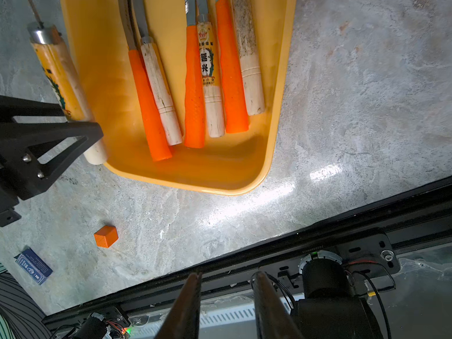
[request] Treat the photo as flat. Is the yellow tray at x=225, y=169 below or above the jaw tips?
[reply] The yellow tray at x=225, y=169 appears above the jaw tips in the photo.
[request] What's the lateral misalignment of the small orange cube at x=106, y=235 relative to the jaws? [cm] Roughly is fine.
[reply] For the small orange cube at x=106, y=235: 24 centimeters left.
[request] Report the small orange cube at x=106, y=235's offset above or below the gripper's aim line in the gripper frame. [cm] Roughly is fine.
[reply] The up/down move of the end effector in its own frame that lines it up with the small orange cube at x=106, y=235 is 20 centimeters down.
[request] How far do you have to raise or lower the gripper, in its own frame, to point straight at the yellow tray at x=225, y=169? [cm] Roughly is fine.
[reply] The TCP, moving up or down in the gripper's frame to center on the yellow tray at x=225, y=169, needs to go 3 centimeters down.
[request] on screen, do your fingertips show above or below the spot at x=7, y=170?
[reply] In the photo, the fingertips are below the spot at x=7, y=170.
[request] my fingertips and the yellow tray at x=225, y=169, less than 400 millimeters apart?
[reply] yes
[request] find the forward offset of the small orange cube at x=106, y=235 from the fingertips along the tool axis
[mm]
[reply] About 239 millimeters.
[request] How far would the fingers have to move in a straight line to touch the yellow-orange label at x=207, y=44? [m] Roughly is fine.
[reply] Approximately 0.24 meters.
